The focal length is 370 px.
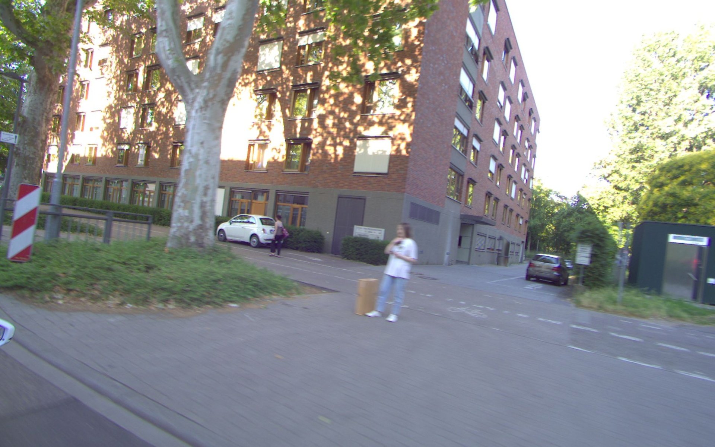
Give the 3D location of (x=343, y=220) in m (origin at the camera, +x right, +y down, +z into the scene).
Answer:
(-0.82, -0.65, 19.13)

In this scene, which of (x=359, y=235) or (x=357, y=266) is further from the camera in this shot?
(x=359, y=235)

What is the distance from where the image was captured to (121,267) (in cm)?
562

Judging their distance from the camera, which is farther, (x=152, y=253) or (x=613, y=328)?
(x=613, y=328)

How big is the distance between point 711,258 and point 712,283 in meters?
0.88

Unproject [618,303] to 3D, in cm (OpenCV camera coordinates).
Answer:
(765, 197, 1083)

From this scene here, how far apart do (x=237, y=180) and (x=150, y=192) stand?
10.3 m

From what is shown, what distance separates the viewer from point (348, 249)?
1665 cm

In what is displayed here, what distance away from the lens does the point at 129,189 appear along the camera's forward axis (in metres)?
30.6

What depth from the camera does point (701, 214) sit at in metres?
26.4

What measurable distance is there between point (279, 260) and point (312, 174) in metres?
7.80

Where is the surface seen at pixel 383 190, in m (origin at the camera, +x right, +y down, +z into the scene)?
(1.19, -2.05, 18.04)

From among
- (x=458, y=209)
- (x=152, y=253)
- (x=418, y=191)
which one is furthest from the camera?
(x=458, y=209)

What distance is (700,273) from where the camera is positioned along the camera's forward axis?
13656mm

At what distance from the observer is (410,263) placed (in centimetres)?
636

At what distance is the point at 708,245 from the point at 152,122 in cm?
3435

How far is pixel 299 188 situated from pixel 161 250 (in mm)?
14134

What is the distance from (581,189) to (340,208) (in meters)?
63.3

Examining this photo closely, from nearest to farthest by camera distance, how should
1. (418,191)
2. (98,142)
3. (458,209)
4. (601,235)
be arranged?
1. (601,235)
2. (418,191)
3. (458,209)
4. (98,142)

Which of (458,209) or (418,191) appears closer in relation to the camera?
(418,191)

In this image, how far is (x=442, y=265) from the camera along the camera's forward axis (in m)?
23.2

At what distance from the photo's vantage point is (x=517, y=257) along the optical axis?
4964 cm

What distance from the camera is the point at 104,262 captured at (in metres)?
5.24
